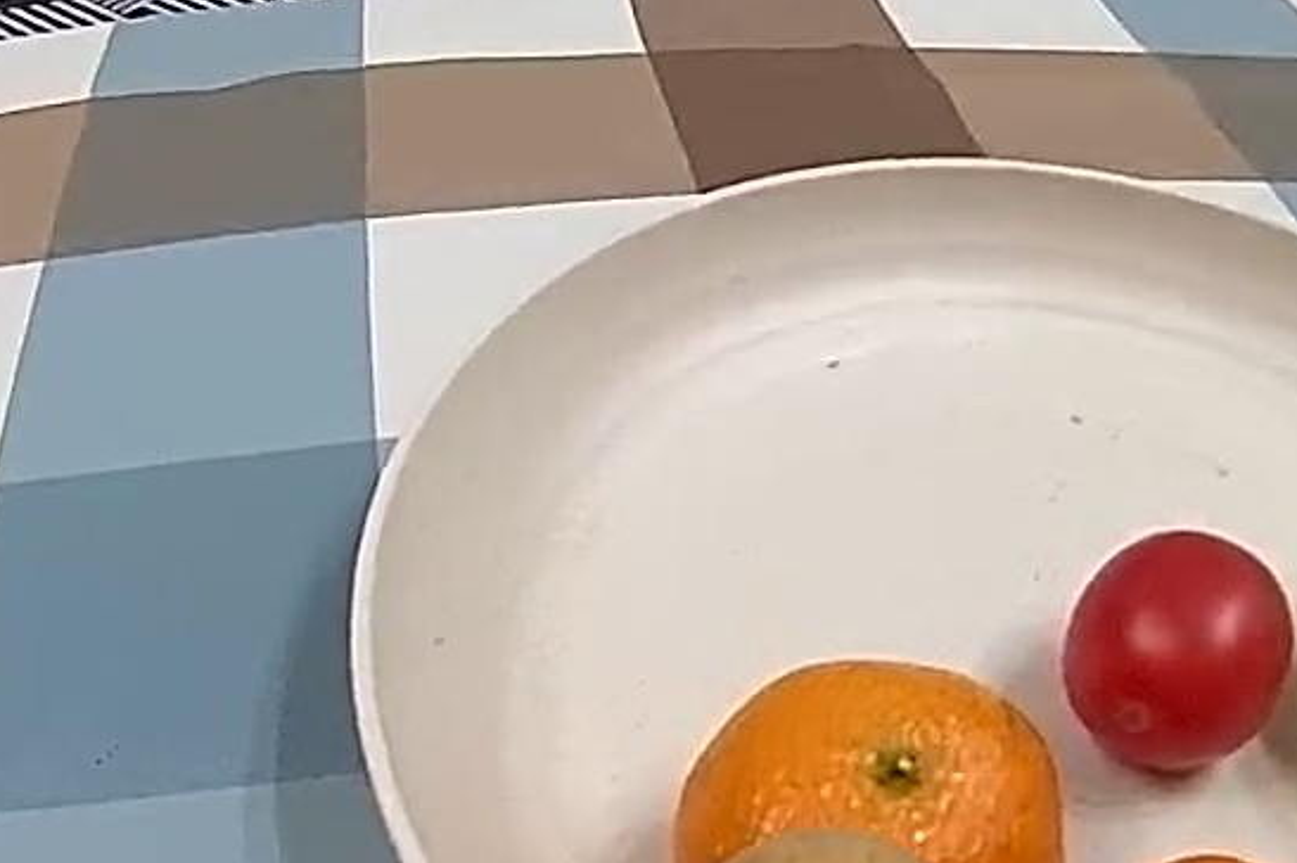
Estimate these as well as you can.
Should someone behind the camera, looking the same way, grab the red tomato @ (1182, 636) with their right or left hand to avoid reaching across their body?
right
Would cropping away the left half of this picture keep the red tomato @ (1182, 636) in view?
yes
